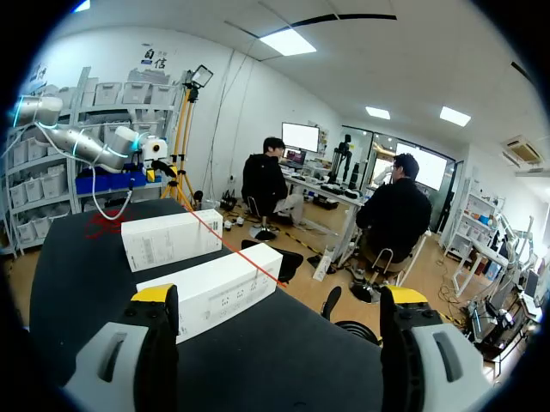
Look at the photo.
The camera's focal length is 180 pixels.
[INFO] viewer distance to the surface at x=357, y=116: 4.614 m.
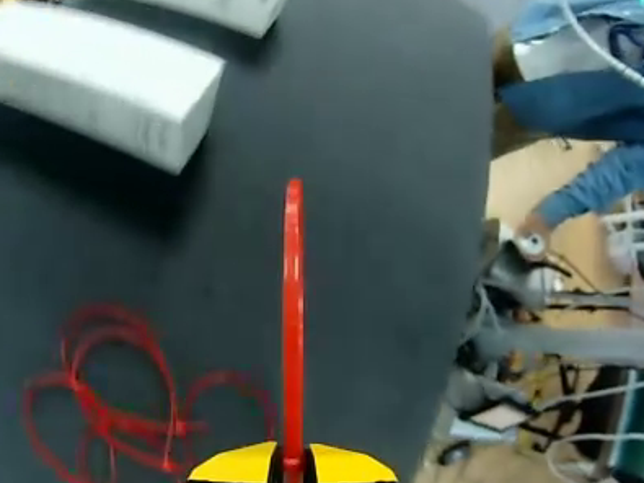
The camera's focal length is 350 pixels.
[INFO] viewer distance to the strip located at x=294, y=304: 0.107 m.
